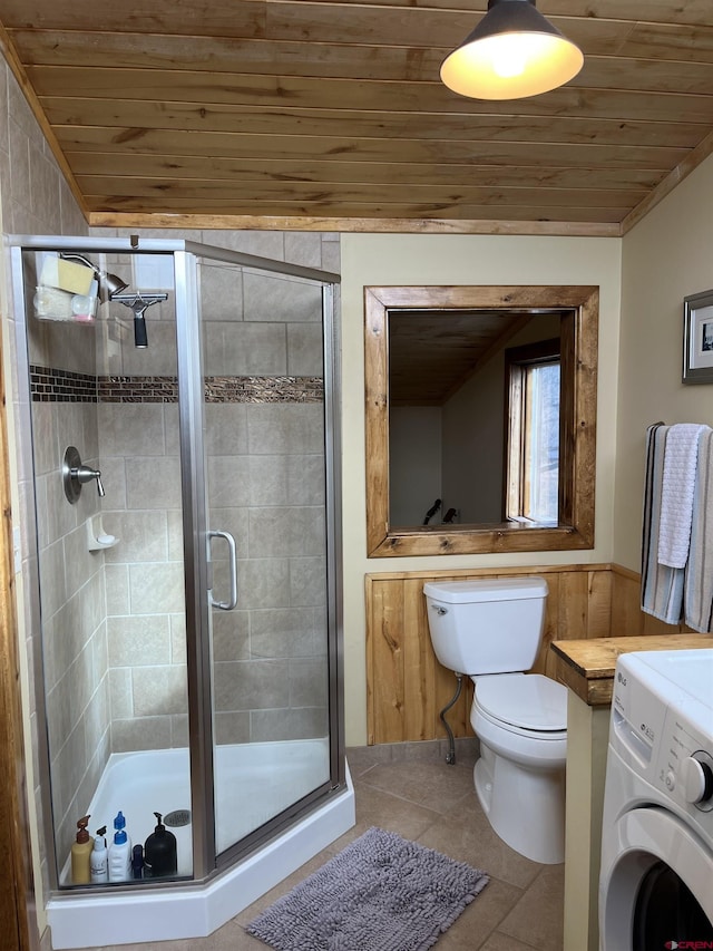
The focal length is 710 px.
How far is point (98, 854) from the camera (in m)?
2.09
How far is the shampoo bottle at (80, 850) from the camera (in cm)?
208.6
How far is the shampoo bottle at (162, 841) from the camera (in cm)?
211.7
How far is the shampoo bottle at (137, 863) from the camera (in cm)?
211.5
